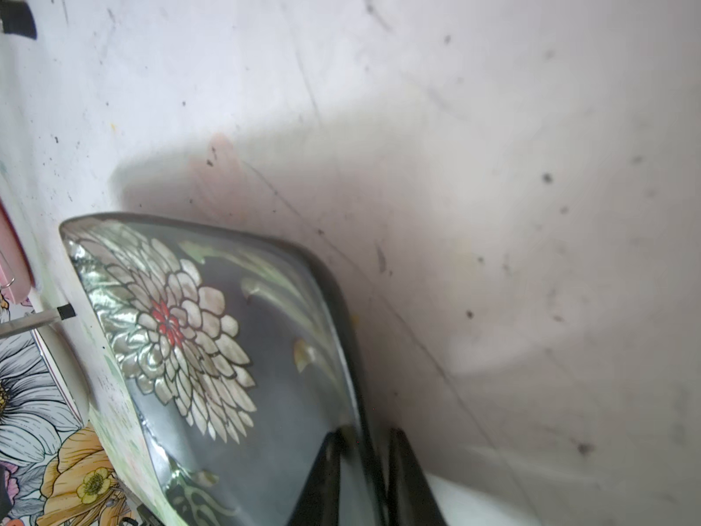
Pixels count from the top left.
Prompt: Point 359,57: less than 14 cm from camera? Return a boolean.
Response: True

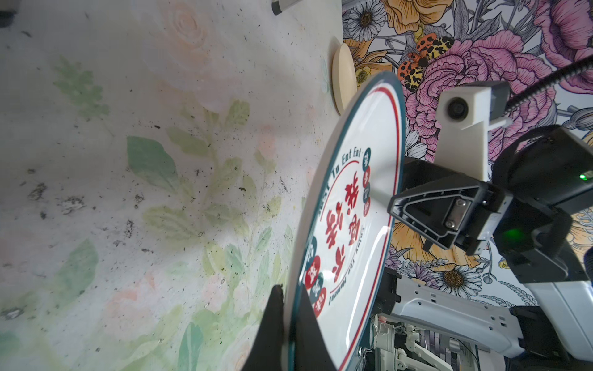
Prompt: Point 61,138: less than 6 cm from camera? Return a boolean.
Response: False

